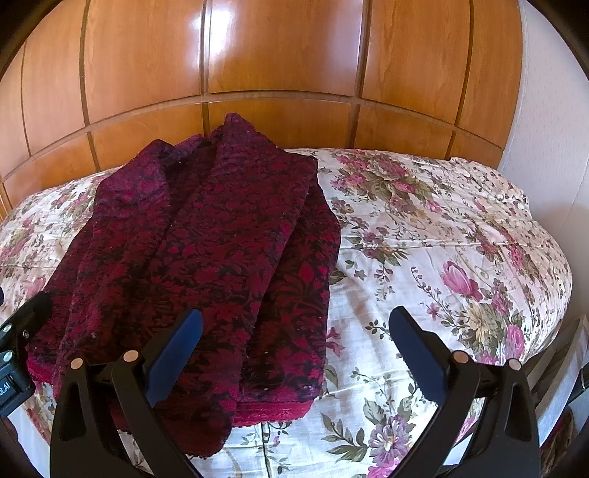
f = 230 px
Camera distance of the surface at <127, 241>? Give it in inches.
7 in.
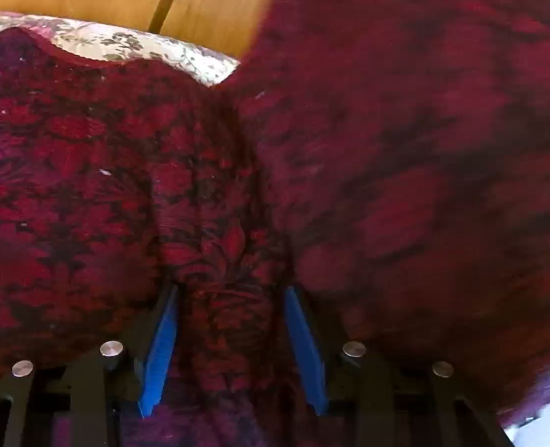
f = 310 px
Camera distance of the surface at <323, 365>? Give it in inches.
3 in.
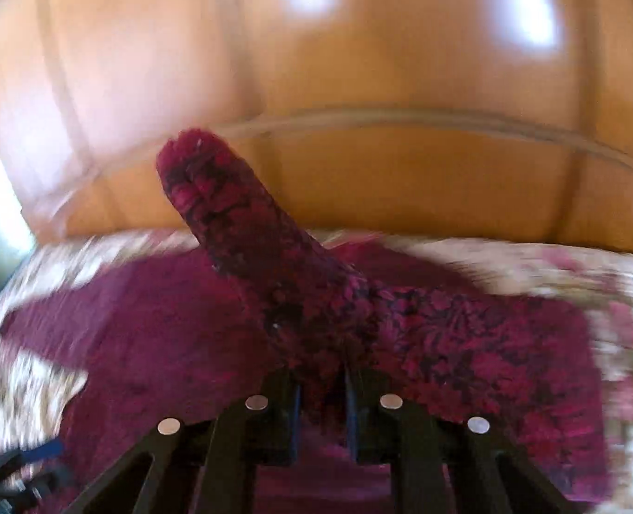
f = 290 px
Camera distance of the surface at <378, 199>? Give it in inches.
13 in.
